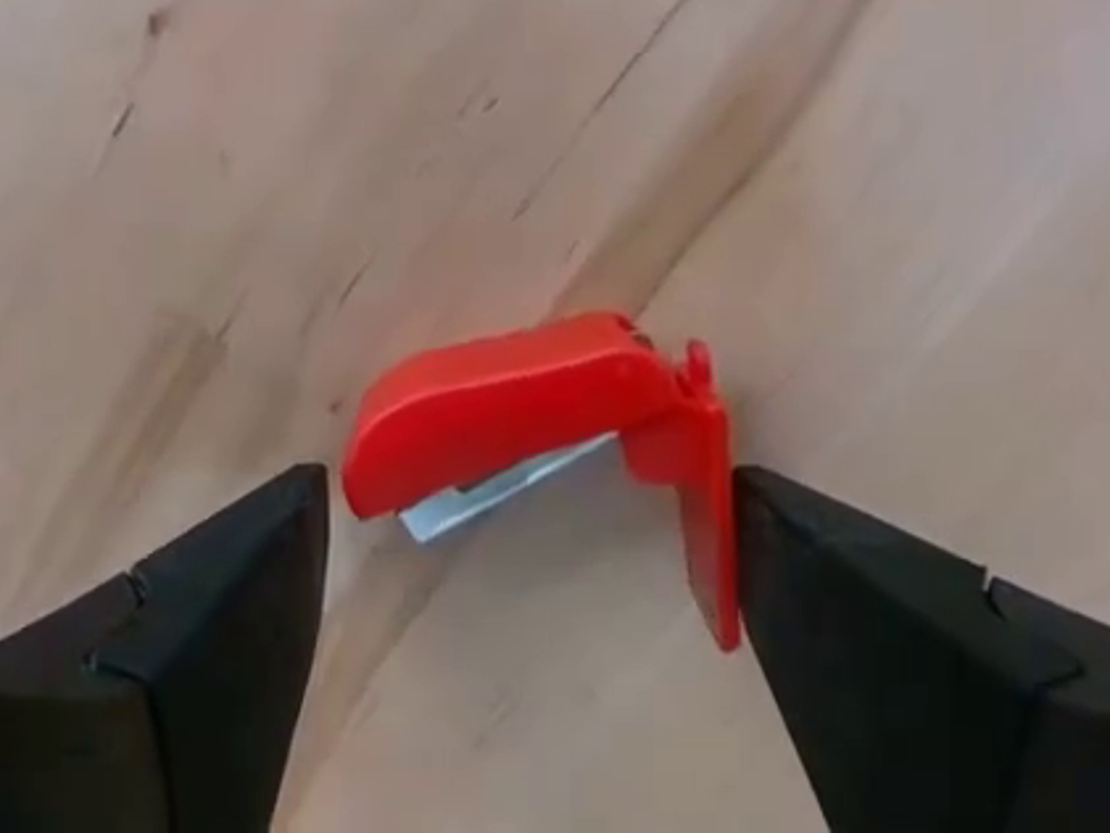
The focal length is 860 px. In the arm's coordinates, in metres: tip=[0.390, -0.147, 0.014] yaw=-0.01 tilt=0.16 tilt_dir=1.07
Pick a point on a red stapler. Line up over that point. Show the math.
Red stapler: pixel (539, 423)
Spot straight below the gripper: (521, 502)
Gap right in the image: about 0.000 m
Gap up in the image: about 0.015 m
Image right, in the arm's axes = (cos(yaw), sin(yaw)) = (cos(-0.01), sin(-0.01)) = (1.000, -0.010)
Image up, in the arm's axes = (-sin(yaw), cos(yaw)) = (0.010, 1.000)
Move = gap right * image right + gap up * image up = 0.000 * (1.000, -0.010) + 0.015 * (0.010, 1.000) = (0.000, 0.015) m
Target = tip + move = (0.390, -0.147) + (0.000, 0.015) = (0.390, -0.132) m
Length of the move = sqrt(0.000^2 + 0.015^2) = 0.015 m
Lined up before moving (within 0.02 m)? 0.015 < 0.02, so yes
